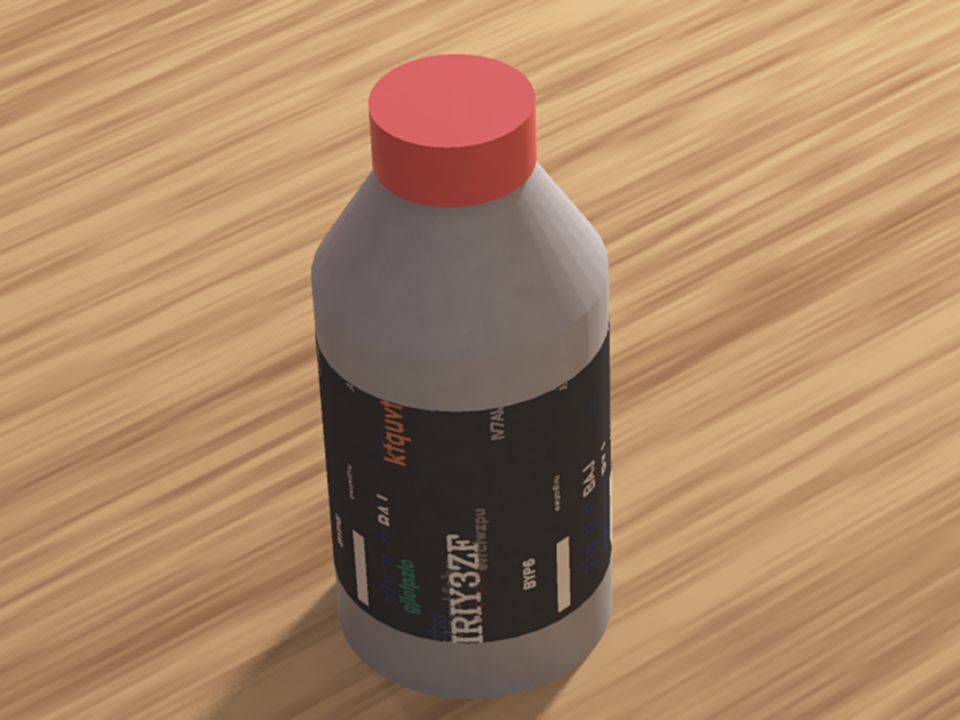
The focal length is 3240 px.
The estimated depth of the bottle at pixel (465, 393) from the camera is 586 millimeters.
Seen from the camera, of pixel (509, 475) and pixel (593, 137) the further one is pixel (593, 137).
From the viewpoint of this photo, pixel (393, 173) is 577 millimeters away.
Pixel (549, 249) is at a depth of 586 millimeters.
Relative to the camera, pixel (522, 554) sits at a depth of 613 millimeters.
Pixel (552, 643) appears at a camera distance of 631 millimeters.
